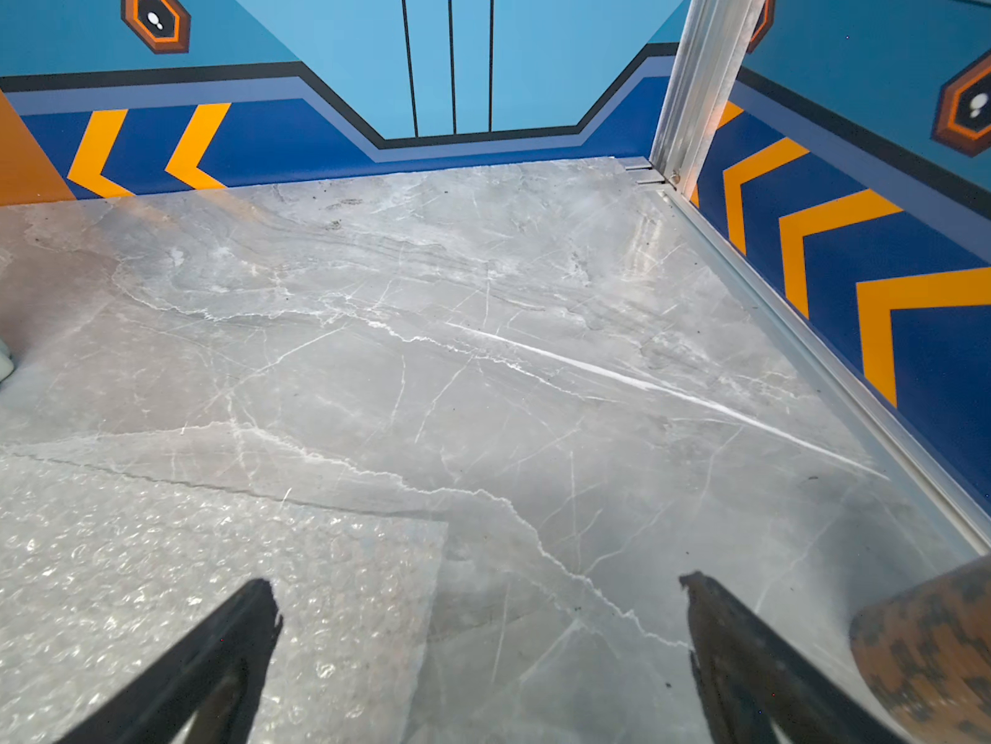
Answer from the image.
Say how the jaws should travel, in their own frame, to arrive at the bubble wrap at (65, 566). Left 16.9 centimetres / down 5.6 centimetres / forward 5.2 centimetres
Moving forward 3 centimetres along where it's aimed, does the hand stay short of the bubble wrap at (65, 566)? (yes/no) Yes
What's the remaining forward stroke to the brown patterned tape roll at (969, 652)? 0.8 centimetres
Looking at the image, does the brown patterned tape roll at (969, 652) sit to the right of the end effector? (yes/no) Yes
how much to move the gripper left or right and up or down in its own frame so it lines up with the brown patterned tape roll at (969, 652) Right 13.5 centimetres / down 3.0 centimetres
